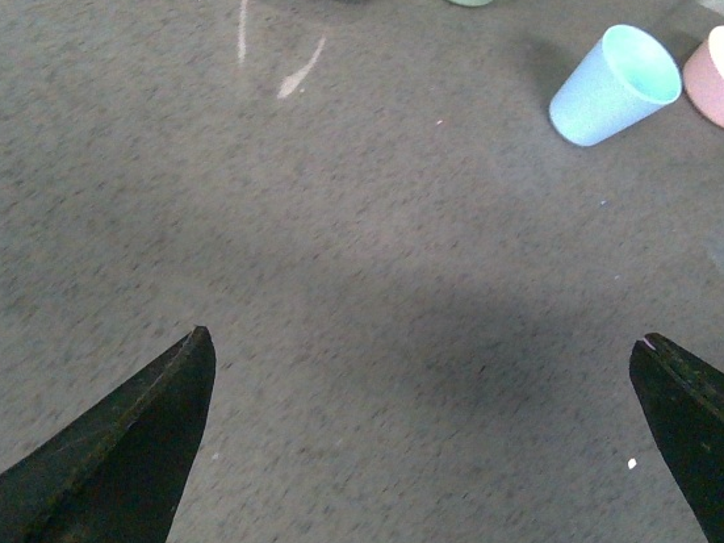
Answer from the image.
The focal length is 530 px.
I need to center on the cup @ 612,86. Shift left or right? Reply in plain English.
Right, judging by the image.
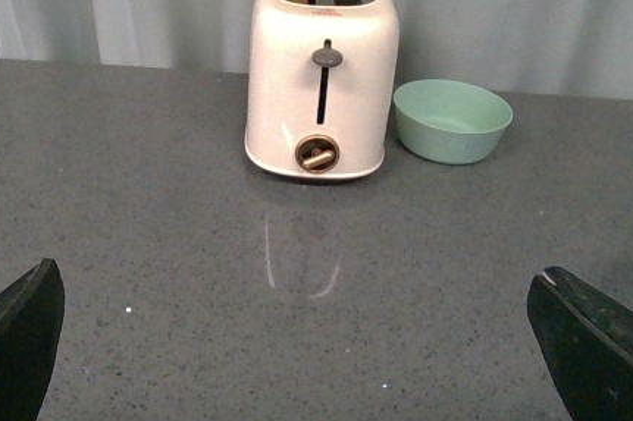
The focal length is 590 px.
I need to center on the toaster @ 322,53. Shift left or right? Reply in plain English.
Right, judging by the image.
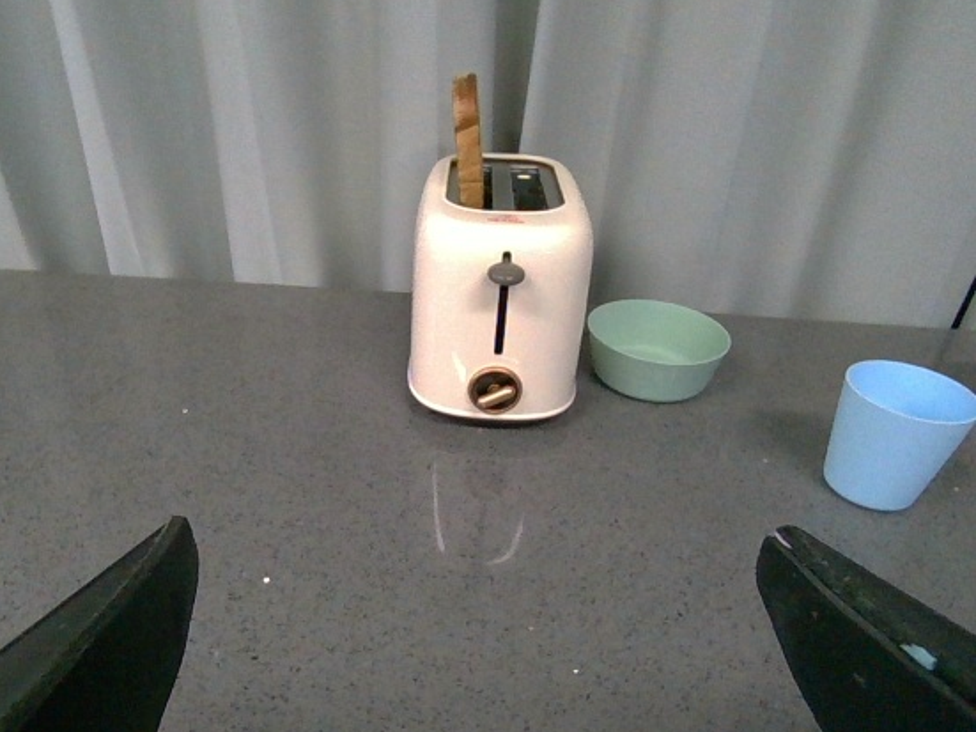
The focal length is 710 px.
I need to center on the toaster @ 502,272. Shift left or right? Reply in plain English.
Right, judging by the image.
